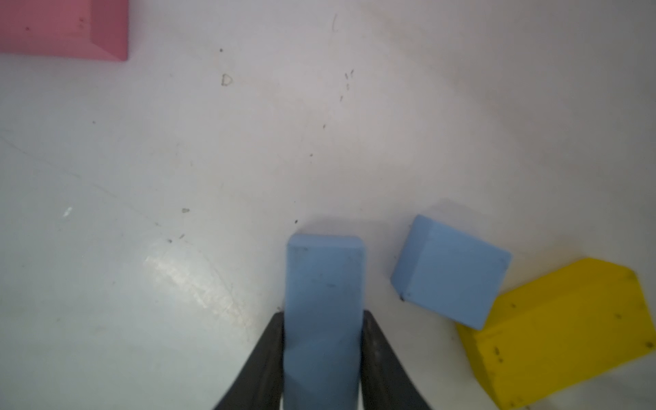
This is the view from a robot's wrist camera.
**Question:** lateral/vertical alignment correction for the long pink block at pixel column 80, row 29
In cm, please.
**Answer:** left: 8 centimeters, up: 10 centimeters

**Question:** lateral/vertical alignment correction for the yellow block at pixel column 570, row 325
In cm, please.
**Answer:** right: 9 centimeters, up: 1 centimeter

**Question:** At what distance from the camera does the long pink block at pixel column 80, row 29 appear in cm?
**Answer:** 8 centimeters

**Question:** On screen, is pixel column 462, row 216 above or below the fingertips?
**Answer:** above

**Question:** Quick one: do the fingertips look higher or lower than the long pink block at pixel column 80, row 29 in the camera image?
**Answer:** lower

